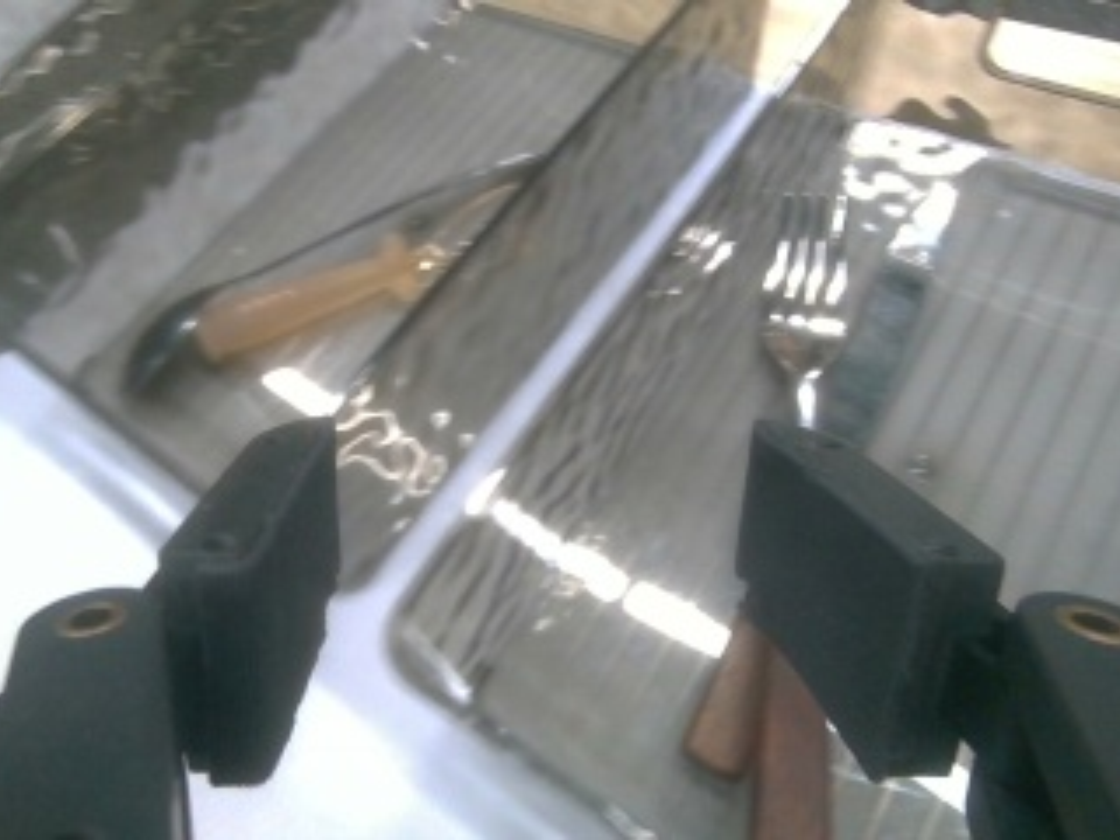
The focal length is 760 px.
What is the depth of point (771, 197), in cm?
23.9
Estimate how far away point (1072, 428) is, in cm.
21.7
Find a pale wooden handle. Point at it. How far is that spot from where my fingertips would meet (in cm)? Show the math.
Where the fingertips would meet: pixel (531, 465), depth ≈ 11.2 cm
Pale wooden handle: pixel (246, 316), depth ≈ 26.7 cm
Ahead = object depth − fingertip depth = 26.7 − 11.2 = 15.5 cm
Right of the fingertips ≈ -8.8 cm
Down from the fingertips ≈ -4.3 cm
Total distance = √(ahead² + right² + down²) = √(15.5² + (-8.8)² + (-4.3)²) = 18.3 cm
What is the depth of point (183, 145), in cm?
29.1
